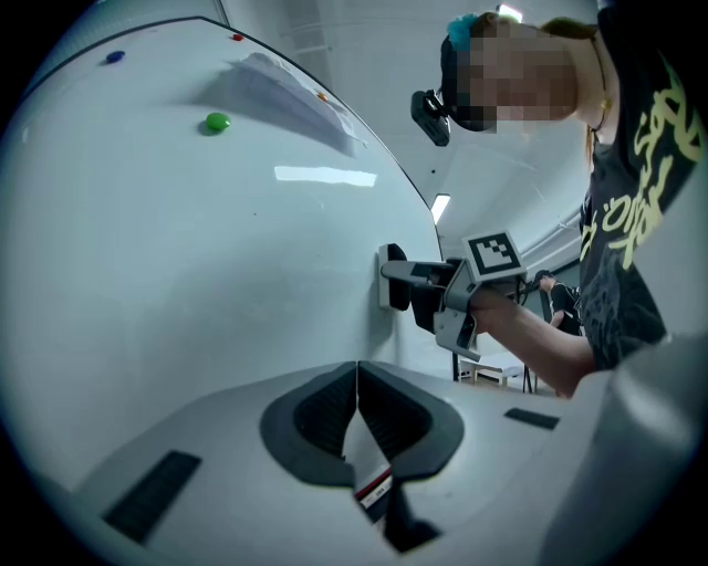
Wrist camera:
1. Measure the straight-line distance from the eraser at (398, 296) to the surface at (477, 237). In millimetres, please. Just the number.
143
2. Judging from the image, how far is the surface at (434, 159) from the surface at (305, 165) (millimetres)? Just the number.
2825
3. camera to the eraser at (398, 296) distance pls
In millimetres, please. Just the number.
263
4. So is the surface at (323, 328) further from the camera than 300 millimeters, would you say? Return a boolean.
false
5. Give the depth of the surface at (305, 165) relative to the camera. In millimetres, please. Just the number.
206
6. Please report the distance between the lens and the surface at (434, 159). In millimetres, please. Just the number.
2070
